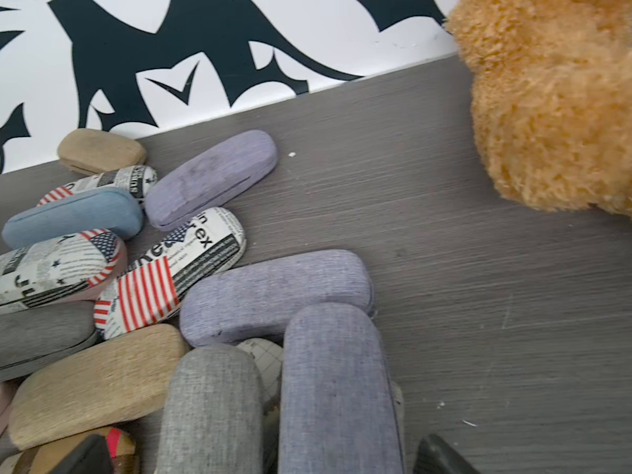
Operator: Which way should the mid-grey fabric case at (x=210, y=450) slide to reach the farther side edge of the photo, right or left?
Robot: right
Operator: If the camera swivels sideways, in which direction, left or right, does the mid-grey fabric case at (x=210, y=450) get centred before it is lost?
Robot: left
